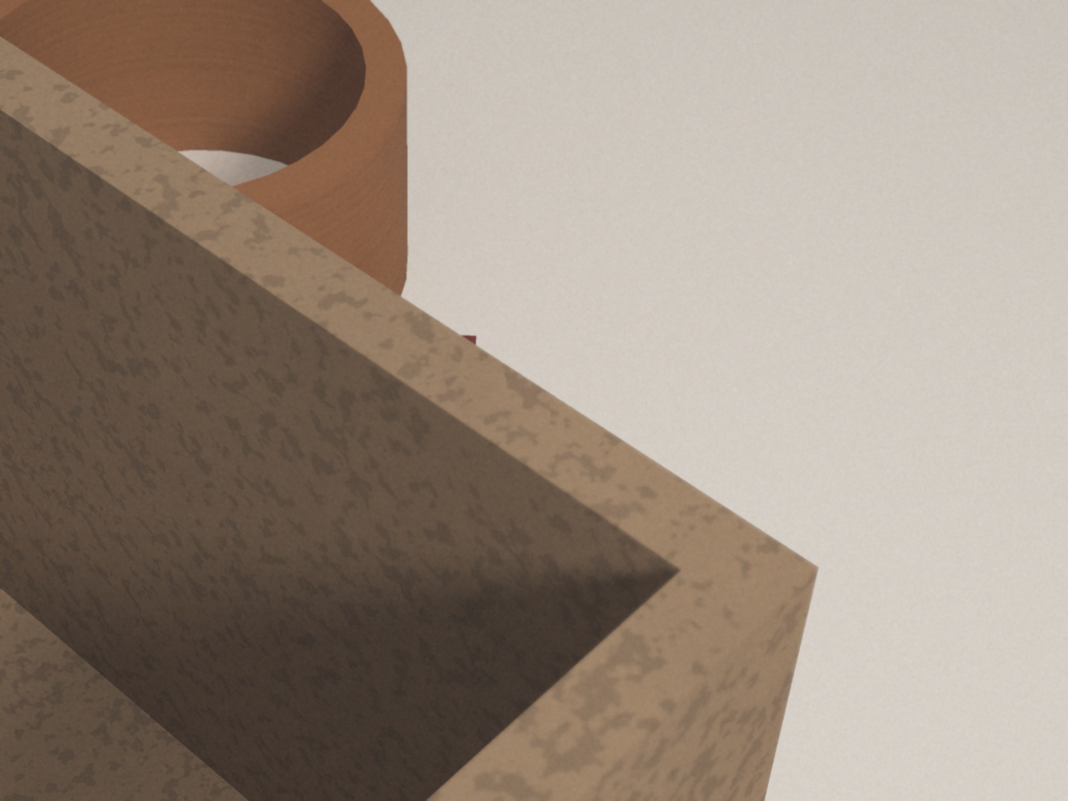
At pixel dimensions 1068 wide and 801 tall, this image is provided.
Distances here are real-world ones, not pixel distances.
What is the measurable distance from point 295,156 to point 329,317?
0.705 ft

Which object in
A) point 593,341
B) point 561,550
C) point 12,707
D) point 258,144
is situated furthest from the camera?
point 258,144

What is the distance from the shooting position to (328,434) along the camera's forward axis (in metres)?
0.220

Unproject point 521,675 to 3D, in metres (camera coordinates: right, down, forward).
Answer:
(-0.001, 0.032, 0.219)

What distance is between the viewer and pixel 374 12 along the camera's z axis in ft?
1.245

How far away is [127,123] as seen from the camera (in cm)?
23.3

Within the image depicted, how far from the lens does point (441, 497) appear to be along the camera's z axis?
210 millimetres

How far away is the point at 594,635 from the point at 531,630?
0.036ft

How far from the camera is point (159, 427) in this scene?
0.821 ft

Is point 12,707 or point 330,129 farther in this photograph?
point 330,129

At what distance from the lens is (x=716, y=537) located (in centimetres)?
18.9

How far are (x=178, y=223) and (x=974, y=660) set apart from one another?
17.5 cm

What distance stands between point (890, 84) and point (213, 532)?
0.253m

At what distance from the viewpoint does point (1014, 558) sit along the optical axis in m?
0.348

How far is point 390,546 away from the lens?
22.4 centimetres

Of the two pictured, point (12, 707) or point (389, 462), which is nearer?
point (389, 462)

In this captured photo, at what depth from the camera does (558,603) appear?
0.205 metres

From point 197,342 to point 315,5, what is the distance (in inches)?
6.72

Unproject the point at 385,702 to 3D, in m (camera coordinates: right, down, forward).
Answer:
(-0.019, 0.040, 0.247)

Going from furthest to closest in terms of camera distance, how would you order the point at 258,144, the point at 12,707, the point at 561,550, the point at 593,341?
the point at 258,144
the point at 593,341
the point at 12,707
the point at 561,550

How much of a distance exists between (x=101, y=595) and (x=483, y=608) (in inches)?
4.04

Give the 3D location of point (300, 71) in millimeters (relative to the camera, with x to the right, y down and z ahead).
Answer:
(-49, -70, 400)

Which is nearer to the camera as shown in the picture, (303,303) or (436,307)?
(303,303)
